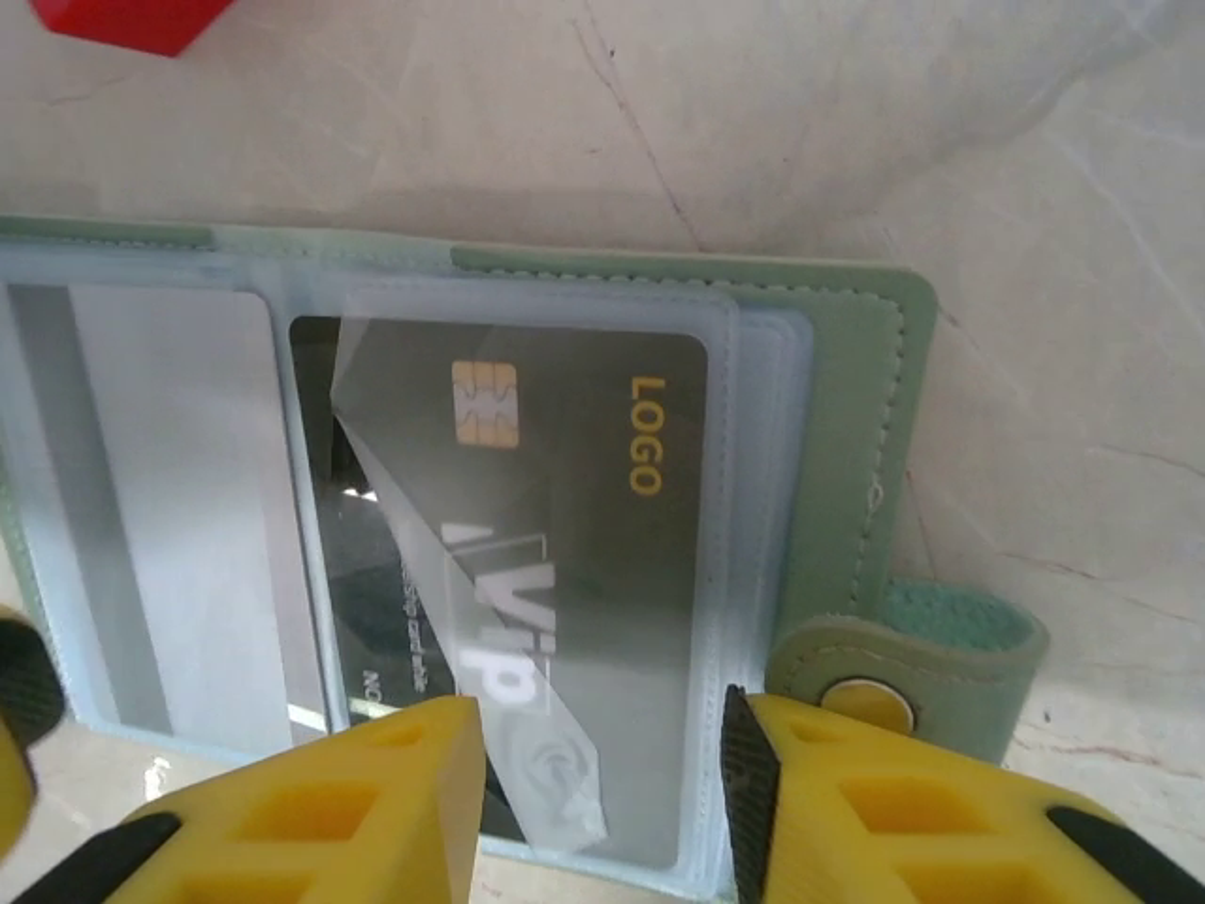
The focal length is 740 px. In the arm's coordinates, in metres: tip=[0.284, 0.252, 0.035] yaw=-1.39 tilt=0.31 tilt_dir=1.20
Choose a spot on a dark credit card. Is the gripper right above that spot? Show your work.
Dark credit card: at (567, 490)
Going straight down, the gripper lands at: (631, 670)
Error right in the image ≈ -0.008 m
Error up in the image ≈ 0.028 m
Image right, in the arm's axes = (cos(yaw), sin(yaw)) = (cos(-1.39), sin(-1.39)) = (0.180, -0.984)
Image up, in the arm's axes = (-sin(yaw), cos(yaw)) = (0.984, 0.180)
Move = error right · image right + error up · image up = -0.008 · (0.180, -0.984) + 0.028 · (0.984, 0.180) = (0.026, 0.013) m
Goal = tip + move = (0.284, 0.252) + (0.026, 0.013) = (0.310, 0.265) m
Length of the move = √(0.026² + 0.013²) = 0.029 m
Lined up (within 0.02 m)? 0.029 ≥ 0.02, so no
